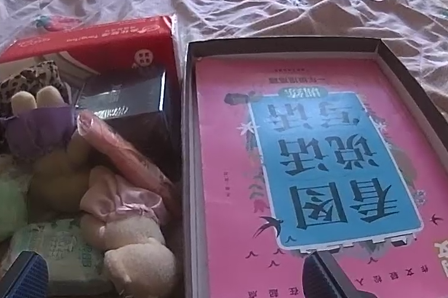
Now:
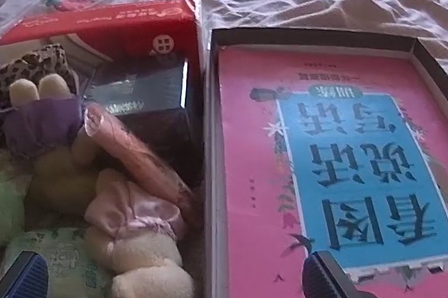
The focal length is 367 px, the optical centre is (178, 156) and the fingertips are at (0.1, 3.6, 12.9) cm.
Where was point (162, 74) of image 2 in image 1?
[144, 83]
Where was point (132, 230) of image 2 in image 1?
[120, 214]
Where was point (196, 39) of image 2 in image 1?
[173, 52]
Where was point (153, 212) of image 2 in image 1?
[138, 199]
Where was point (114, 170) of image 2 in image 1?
[104, 166]
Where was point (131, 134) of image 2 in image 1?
[117, 134]
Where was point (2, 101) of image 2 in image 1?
[3, 112]
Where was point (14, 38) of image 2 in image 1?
[10, 57]
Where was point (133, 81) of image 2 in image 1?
[118, 91]
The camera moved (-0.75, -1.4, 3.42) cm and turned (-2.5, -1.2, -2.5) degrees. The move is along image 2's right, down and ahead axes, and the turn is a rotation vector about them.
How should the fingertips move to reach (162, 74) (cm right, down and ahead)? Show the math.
Same point in image 1: (144, 83)
Lens distortion: small
With the camera's turn undone = (144, 83) rotated by (2.5, 1.2, 2.5) degrees = (155, 65)
Disparity in y = 65 - 74 = -9 px, too small to triangulate
Depth ≈ 25.3 cm
Right of the camera = (x - centre x) × depth / focal length = (162 - 178) × 25.3 / 367 = -1.1 cm
Down from the camera = (y - centre y) × depth / focal length = (74 - 156) × 25.3 / 367 = -5.7 cm
Offset = (right, down, depth) - fingertips = (-1.1, -5.7, 25.3) - (0.1, 3.6, 12.9) = (-1.2, -9.3, 12.4) cm
Between the fingers? no
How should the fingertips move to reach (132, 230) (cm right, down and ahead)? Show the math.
Same point in image 1: (120, 214)
Lens distortion: small
With the camera's turn undone = (120, 214) rotated by (2.5, 1.2, 2.5) degrees = (126, 195)
Disparity in y = 195 - 230 = -35 px
Pixels from centre = 195 - 156 = 39 px
Depth = (focal length × move down - pixels from centre × move ahead) / disparity = (367 × (-1.4) - 39 × 3.42) / (-35) = (-513.8 - 133.38) / (-35) = -647.18 / (-35) = 18.5 cm
Right of the camera = (x - centre x) × depth / focal length = (132 - 178) × 18.5 / 367 = -2.3 cm
Down from the camera = (y - centre y) × depth / focal length = (230 - 156) × 18.5 / 367 = 3.7 cm
Offset = (right, down, depth) - fingertips = (-2.3, 3.7, 18.5) - (0.1, 3.6, 12.9) = (-2.4, 0.1, 5.6) cm
Between the fingers? no
